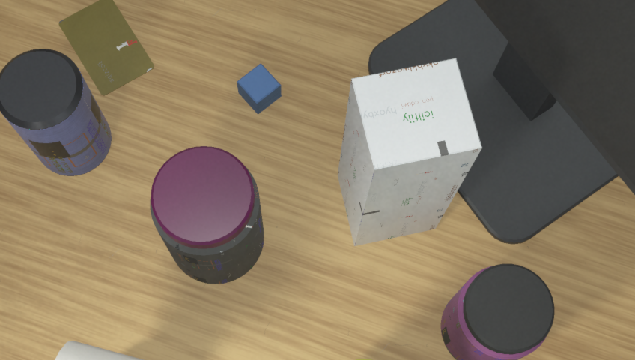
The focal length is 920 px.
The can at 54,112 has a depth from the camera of 68.4 cm.
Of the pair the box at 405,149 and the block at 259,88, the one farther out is the block.
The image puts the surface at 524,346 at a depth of 65.3 cm.
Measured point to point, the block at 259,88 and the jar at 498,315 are 28.7 cm apart.
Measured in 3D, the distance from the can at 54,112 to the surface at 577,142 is 44.2 cm.
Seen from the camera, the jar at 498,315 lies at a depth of 65.9 cm.
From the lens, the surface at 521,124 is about 81.0 cm away.
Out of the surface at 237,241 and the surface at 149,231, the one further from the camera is the surface at 149,231.
